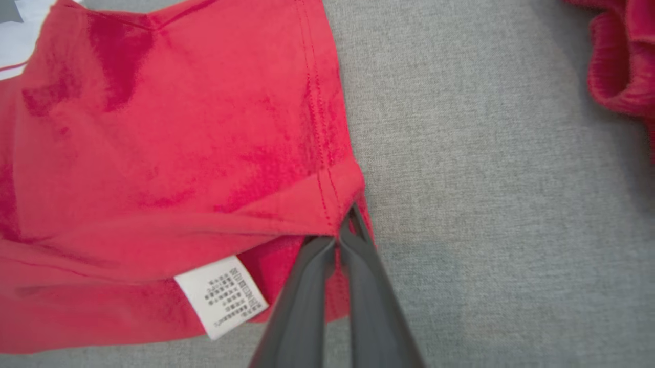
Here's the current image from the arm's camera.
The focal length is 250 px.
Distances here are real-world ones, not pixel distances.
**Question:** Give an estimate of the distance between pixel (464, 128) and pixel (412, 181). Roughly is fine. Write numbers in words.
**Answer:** Four centimetres.

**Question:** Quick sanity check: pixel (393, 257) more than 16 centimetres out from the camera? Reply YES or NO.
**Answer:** NO.

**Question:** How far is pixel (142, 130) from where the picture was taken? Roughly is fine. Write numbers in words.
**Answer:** Sixteen centimetres.

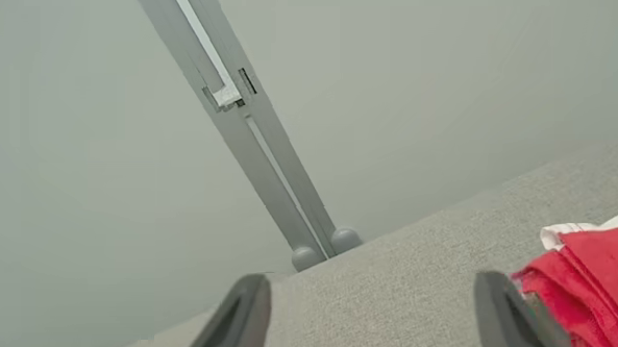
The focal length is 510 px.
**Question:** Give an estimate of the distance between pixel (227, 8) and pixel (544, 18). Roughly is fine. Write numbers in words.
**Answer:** Forty centimetres.

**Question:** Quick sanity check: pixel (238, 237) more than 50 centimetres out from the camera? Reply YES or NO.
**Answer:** YES.

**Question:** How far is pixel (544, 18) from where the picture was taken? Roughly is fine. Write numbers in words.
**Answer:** Sixty-seven centimetres.

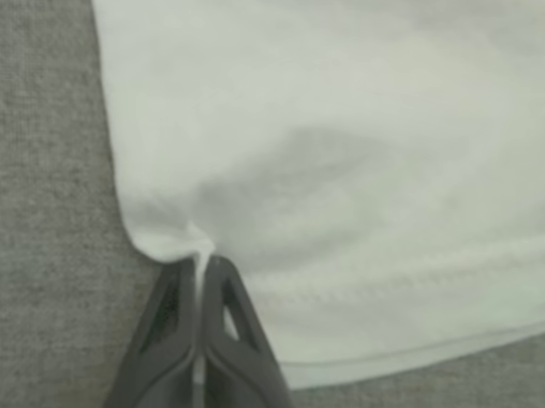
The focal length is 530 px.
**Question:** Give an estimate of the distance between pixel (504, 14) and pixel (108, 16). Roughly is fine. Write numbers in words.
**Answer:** Eight centimetres.

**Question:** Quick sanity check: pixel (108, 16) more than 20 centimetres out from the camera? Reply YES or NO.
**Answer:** NO.

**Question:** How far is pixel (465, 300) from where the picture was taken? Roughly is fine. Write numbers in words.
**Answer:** Eleven centimetres.

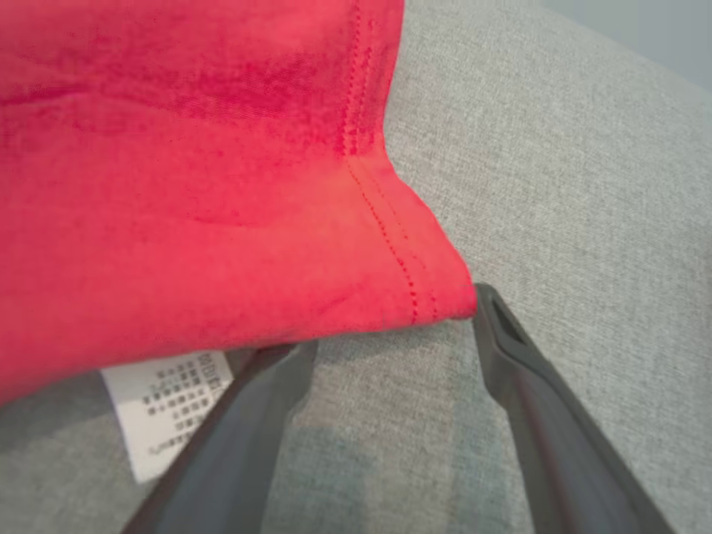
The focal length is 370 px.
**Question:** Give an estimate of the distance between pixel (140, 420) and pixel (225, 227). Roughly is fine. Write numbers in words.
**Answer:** Five centimetres.

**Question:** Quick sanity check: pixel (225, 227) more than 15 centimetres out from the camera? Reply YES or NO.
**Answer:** NO.

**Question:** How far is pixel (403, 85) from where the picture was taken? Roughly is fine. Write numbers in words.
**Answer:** Fifteen centimetres.

